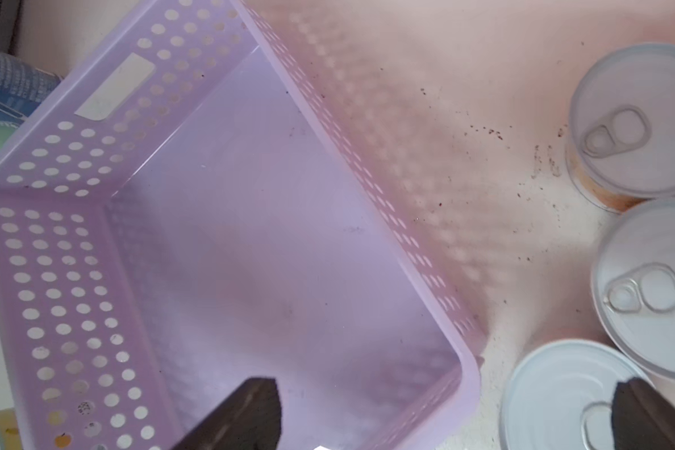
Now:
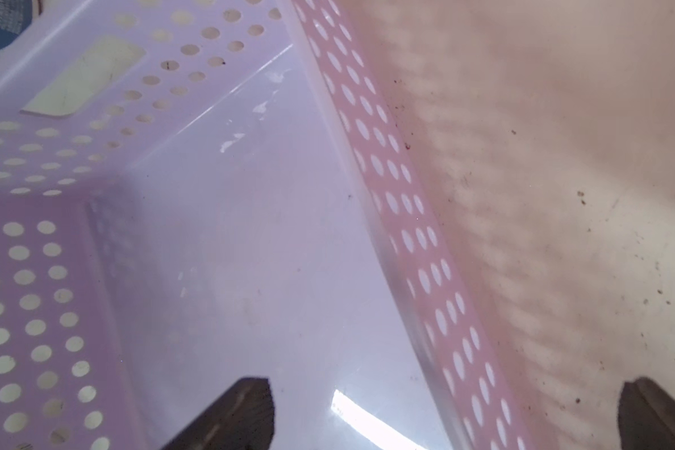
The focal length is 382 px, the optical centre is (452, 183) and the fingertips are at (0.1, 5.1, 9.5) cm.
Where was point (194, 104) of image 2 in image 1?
[184, 109]
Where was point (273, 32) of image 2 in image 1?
[235, 51]
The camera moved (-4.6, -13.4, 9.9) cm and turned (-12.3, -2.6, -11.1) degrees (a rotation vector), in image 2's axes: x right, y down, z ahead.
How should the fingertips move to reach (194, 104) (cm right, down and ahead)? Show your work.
Match in image 1: (184, 109)
Lens distortion: small
Corrected for the turn = (184, 109) rotated by (12.3, 2.6, 11.1) degrees = (217, -30)
Parallax in y = -30 − 104 = -134 px
Pixels from centre = -30 − 183 = -213 px
Depth = (focal length × move down − pixels from centre × move ahead) / parallax = (382 × (-13.4) − (-213) × 9.9) / (-134) = (-5118.8 − (-2108.7)) / (-134) = -3010.1 / (-134) = 22.5 cm
Right of the camera ≈ -15.1 cm
Down from the camera ≈ -4.4 cm
From the fingertips = (right, down, depth) − fingertips = (-15.1, -4.4, 22.5) − (0.1, 5.1, 9.5) = (-15.2, -9.5, 13.0) cm
If I closed now, would that point be between the fingertips? no
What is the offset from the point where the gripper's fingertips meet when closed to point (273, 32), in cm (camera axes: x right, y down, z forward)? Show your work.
Match in image 1: (235, 51)
Lens distortion: small
Corrected for the turn = (235, 51) rotated by (12.3, 2.6, 11.1) degrees = (274, -88)
Parallax in y = -88 − 32 = -120 px
Pixels from centre = -88 − 183 = -271 px
Depth = (focal length × move down − pixels from centre × move ahead) / parallax = (382 × (-13.4) − (-271) × 9.9) / (-120) = (-5118.8 − (-2682.9)) / (-120) = -2435.9 / (-120) = 20.3 cm
Right of the camera ≈ -9.5 cm
Down from the camera ≈ -7.5 cm
From the fingertips = (right, down, depth) − fingertips = (-9.5, -7.5, 20.3) − (0.1, 5.1, 9.5) = (-9.6, -12.6, 10.8) cm
If I closed now, would that point be between the fingertips? no
